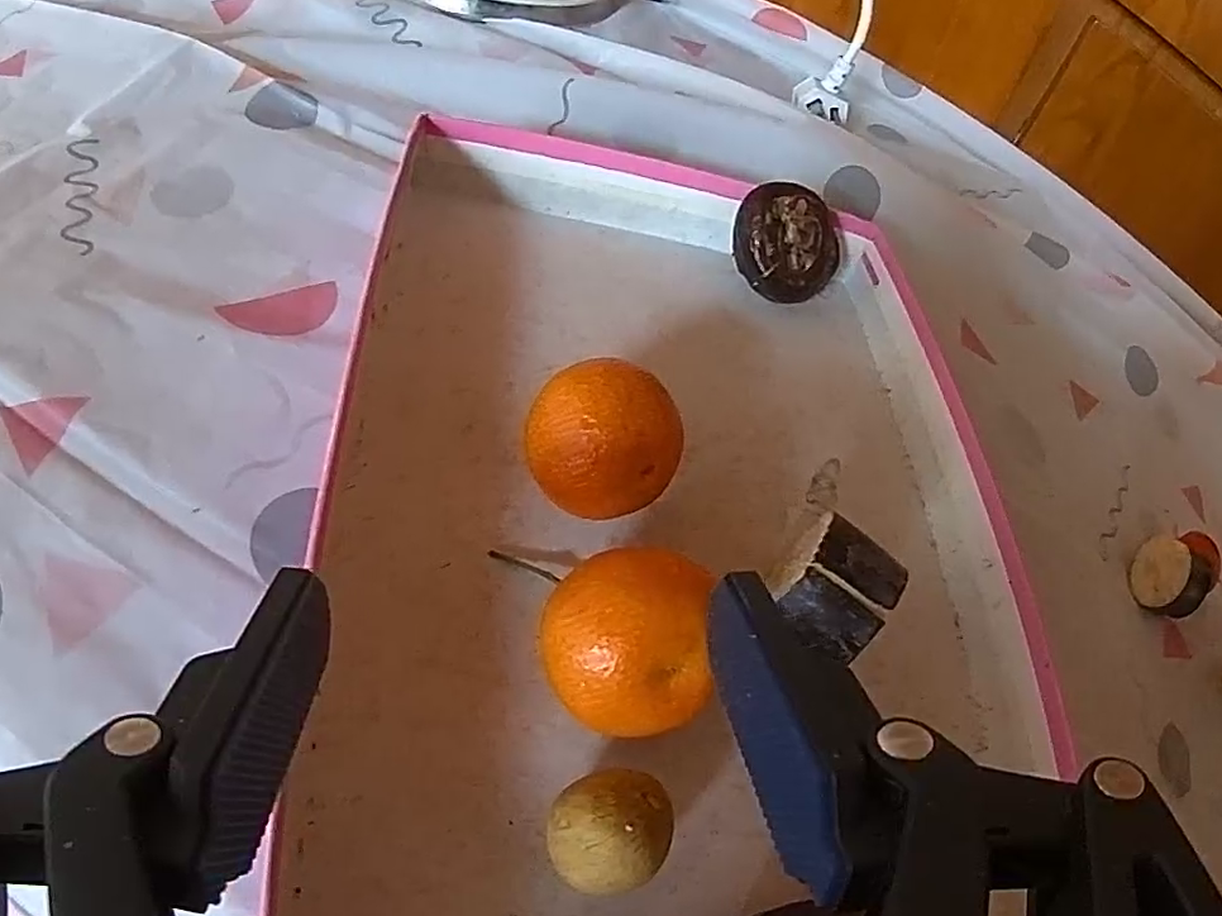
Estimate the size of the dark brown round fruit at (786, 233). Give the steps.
True size ≈ 4.4 cm
Edges: (786, 182), (786, 303)
Size in the image = 303 - 182 = 121 px
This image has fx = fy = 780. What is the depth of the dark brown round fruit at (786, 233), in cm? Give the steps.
Distance from the camera = focal length · true size / size in the image = 780 · 4.4 / 121 = 28.4 cm
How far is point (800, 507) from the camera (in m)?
0.219
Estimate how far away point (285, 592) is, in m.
0.104
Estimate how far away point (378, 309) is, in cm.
23.1
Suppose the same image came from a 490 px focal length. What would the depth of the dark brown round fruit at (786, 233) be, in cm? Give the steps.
Distance from the camera = focal length · true size / size in the image = 490 · 4.4 / 121 = 17.8 cm
